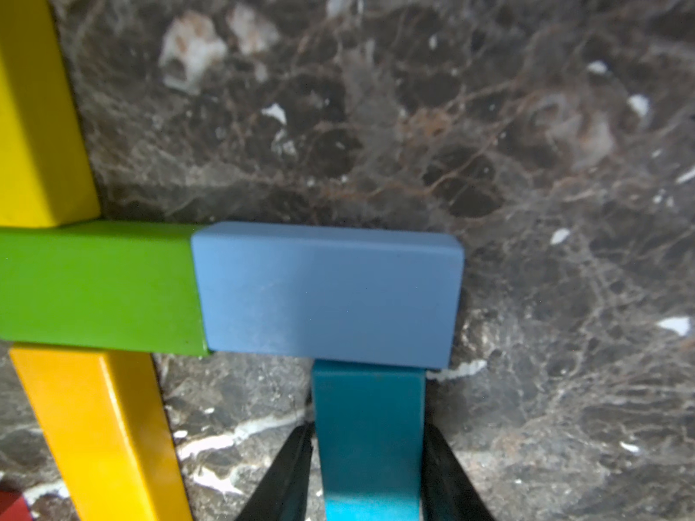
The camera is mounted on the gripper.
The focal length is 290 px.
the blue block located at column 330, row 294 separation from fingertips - 2.1 in
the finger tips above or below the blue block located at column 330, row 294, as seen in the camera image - below
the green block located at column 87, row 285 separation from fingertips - 3.4 in
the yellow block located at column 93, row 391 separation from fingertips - 3.1 in
